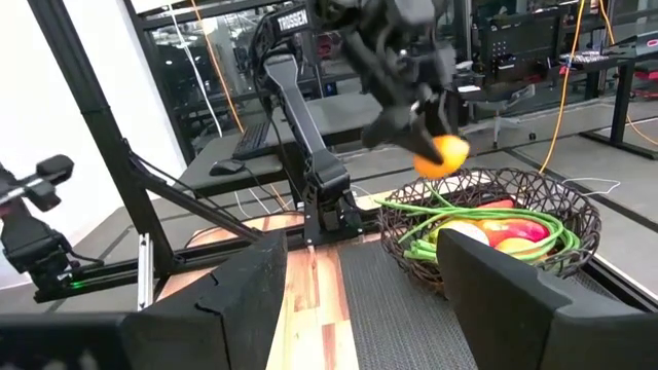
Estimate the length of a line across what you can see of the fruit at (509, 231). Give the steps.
Real span ~ 9.0 cm
Edges: (486, 233), (548, 230)
Apparent span = sqrt((548 - 486)**2 + (233 - 230)**2) = 62 px
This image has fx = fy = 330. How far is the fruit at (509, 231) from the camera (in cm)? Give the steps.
Depth = focal length * real span / apparent span = 330 * 9.0 / 62 = 47.9 cm
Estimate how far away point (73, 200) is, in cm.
288.3
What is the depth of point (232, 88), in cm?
357.7
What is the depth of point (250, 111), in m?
3.616
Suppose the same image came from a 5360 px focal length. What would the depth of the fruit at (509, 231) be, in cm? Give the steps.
Depth = focal length * real span / apparent span = 5360 * 9.0 / 62 = 778.1 cm
